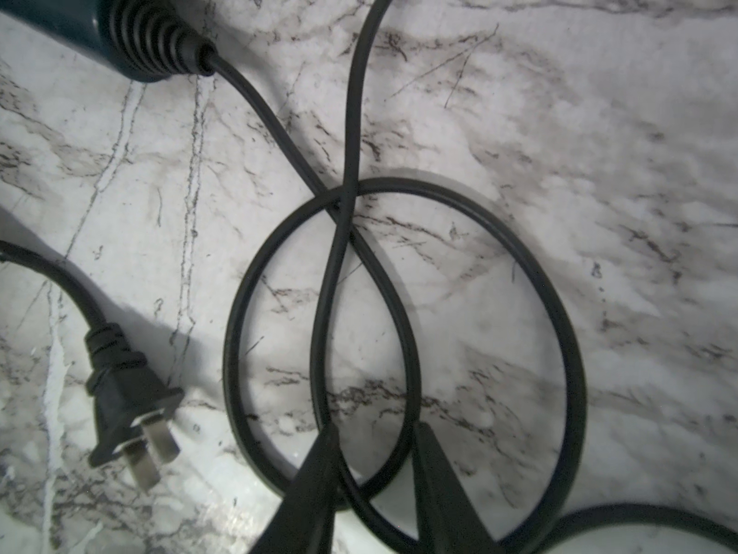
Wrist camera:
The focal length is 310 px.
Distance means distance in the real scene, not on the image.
Pixel (198, 81) lies at a distance from pixel (136, 130) of about 32 mm.
Taking depth into account, pixel (71, 141) and pixel (719, 360) are 247 mm apart.
The depth at pixel (19, 172) is 134 mm.
From where the picture was taken, pixel (198, 81) is about 126 mm away.
From pixel (19, 172) to pixel (471, 443) it is 204 mm.
